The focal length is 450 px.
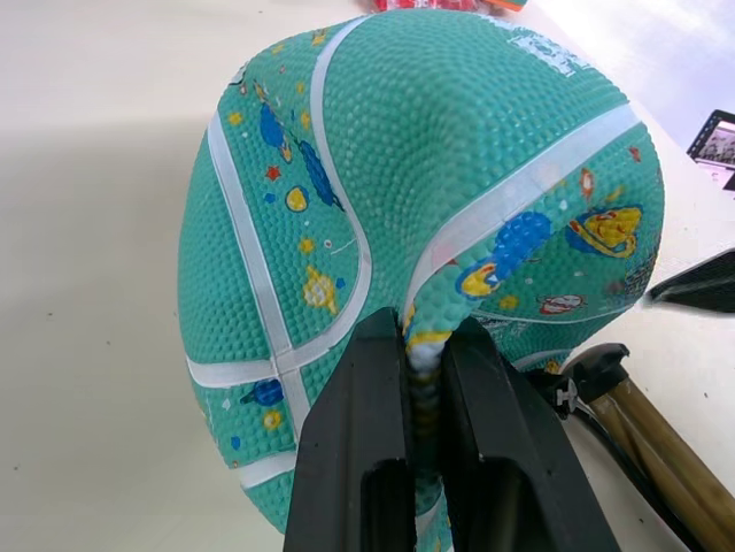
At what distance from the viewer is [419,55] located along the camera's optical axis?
0.086m

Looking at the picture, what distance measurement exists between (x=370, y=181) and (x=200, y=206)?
61mm

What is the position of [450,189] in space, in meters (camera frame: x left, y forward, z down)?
(-0.013, 0.072, -0.014)

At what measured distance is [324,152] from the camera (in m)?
0.101

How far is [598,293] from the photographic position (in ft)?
0.339

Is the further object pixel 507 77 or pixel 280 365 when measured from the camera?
pixel 280 365

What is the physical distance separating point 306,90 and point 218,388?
0.079 metres

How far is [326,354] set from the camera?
0.111 metres

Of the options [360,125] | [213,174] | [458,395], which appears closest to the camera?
[458,395]

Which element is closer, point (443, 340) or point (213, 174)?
point (443, 340)

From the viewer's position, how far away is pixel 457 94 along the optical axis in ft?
0.251

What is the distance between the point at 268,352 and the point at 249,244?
0.097 feet

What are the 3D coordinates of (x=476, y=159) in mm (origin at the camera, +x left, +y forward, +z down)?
(-17, 71, -18)

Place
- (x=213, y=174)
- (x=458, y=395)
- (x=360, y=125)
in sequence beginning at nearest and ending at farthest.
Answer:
(x=458, y=395)
(x=360, y=125)
(x=213, y=174)

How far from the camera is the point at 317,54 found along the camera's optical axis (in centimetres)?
10.5

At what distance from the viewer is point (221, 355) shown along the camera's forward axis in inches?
4.69

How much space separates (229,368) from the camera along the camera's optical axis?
11.9cm

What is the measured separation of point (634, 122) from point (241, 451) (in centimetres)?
11.5

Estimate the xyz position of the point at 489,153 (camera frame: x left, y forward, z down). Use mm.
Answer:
(-19, 71, -19)

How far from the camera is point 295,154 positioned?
0.387 ft

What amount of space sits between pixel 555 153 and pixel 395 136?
1.14 inches

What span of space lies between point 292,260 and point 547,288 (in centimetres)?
6.4

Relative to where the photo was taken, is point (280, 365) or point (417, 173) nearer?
point (417, 173)
